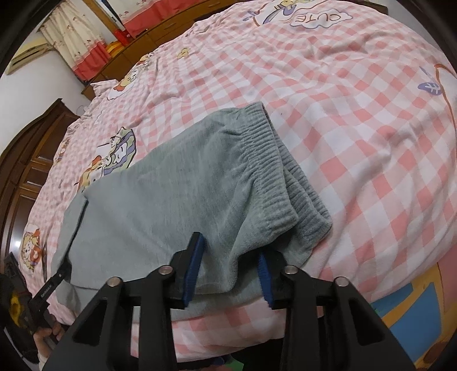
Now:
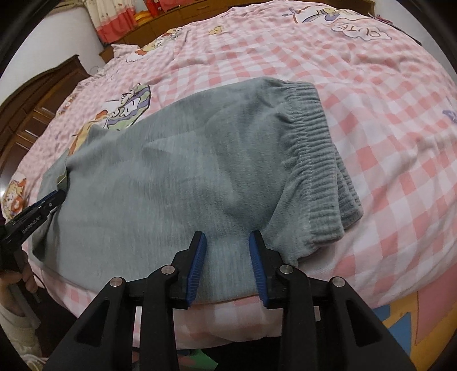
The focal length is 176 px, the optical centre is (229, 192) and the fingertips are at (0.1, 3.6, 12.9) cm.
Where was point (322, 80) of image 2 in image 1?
[286, 92]
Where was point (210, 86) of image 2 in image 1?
[184, 124]
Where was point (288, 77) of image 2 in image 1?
[253, 97]
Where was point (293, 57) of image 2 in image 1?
[255, 72]
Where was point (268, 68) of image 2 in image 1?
[233, 91]
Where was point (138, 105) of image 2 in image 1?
[126, 151]
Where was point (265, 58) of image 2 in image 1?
[230, 77]
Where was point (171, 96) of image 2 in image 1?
[153, 138]
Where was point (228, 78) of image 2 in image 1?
[197, 112]
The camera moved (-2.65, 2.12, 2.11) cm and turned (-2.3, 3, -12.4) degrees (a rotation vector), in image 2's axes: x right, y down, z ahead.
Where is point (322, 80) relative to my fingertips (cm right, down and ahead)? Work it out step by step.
Same point in image 1: (286, 92)
Lens distortion: too large to triangulate
Depth by eye ≈ 15.1 cm
Right of the camera ≈ 10.7 cm
Down from the camera ≈ -12.8 cm
From the fingertips = (right, down, depth) - fingertips = (10.7, -12.8, 15.1) - (0.1, 3.6, 12.9) = (10.6, -16.4, 2.2) cm
Would the fingertips close on that exact spot? no
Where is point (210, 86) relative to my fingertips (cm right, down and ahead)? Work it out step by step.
Same point in image 1: (184, 124)
Lens distortion: noticeable, but triangulation still works here
With the camera's turn undone = (184, 124) rotated by (2.3, -3, 12.4) degrees = (190, 105)
Parallax in x = 190 - 210 = -20 px
Pixels from centre = 190 - 229 = -39 px
Depth = (focal length * move right - pixels from centre * move ahead) / parallax = (176 * (-2.65) - (-39) * 2.11) / (-20) = (-466.4 - (-82.29)) / (-20) = -384.11 / (-20) = 19.2 cm
Right of the camera ≈ -2.3 cm
Down from the camera ≈ -13.3 cm
From the fingertips = (right, down, depth) - fingertips = (-2.3, -13.3, 19.2) - (0.1, 3.6, 12.9) = (-2.4, -16.9, 6.3) cm
Would the fingertips close on that exact spot? no
